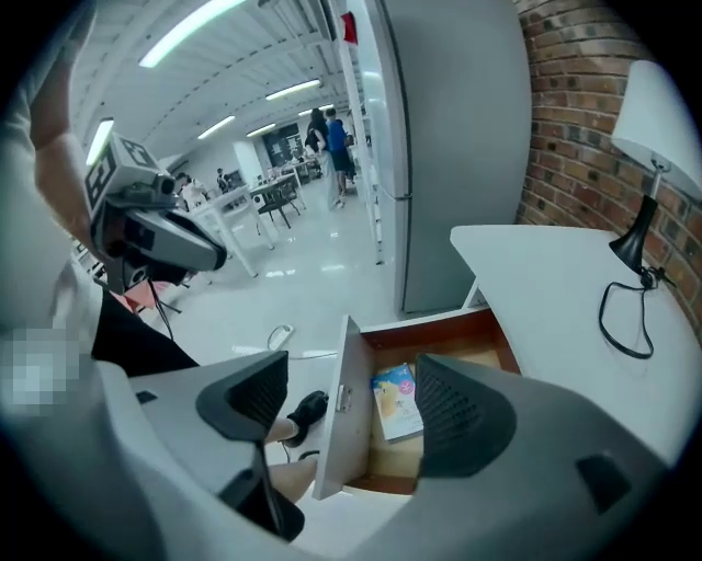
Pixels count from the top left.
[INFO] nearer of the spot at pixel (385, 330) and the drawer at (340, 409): drawer at (340, 409)
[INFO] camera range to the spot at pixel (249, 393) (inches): 2.0
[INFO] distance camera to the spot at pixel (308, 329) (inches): 39.6
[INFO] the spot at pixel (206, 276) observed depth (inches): 63.3
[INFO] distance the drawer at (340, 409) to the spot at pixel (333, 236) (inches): 71.7
